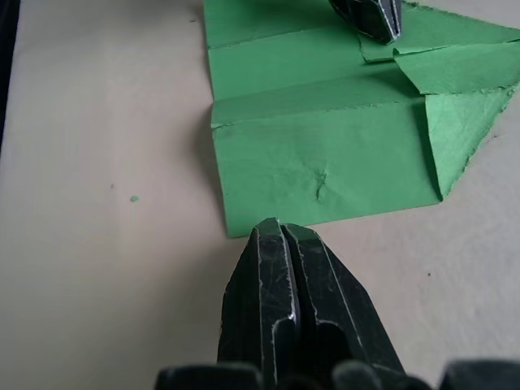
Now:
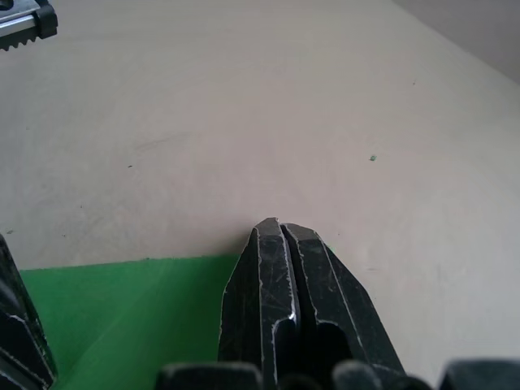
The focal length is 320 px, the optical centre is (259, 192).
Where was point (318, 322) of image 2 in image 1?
on the gripper
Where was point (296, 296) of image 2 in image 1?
on the gripper
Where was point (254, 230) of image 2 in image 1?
on the gripper
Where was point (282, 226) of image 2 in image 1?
on the gripper
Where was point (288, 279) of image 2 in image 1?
on the gripper
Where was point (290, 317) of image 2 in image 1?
on the gripper
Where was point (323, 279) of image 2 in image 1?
on the gripper
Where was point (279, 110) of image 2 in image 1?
out of view
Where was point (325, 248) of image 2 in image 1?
on the gripper
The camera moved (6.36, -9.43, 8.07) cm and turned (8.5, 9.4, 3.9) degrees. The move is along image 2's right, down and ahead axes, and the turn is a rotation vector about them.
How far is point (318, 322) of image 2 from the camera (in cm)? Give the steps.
Same point in image 1: it moves with the camera, so can't triangulate
Depth by eye ≈ 5.7 cm
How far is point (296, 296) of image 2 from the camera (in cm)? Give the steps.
Same point in image 1: it moves with the camera, so can't triangulate
Depth by eye ≈ 6.3 cm
